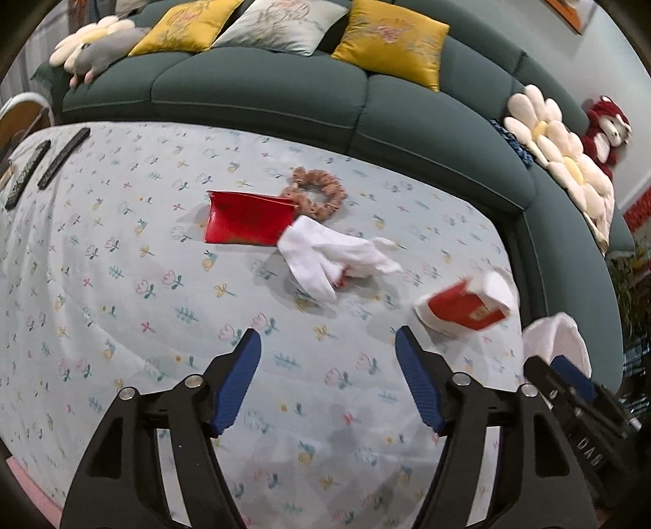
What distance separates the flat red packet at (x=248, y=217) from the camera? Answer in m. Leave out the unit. 0.238
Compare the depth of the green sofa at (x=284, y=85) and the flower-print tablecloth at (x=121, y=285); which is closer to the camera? flower-print tablecloth
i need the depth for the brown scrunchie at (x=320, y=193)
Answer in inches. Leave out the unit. 11.5
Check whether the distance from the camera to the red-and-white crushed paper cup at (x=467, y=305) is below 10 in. Yes.
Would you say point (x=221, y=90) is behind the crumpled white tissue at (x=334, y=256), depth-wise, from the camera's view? Yes.
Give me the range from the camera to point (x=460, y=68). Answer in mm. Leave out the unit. 757
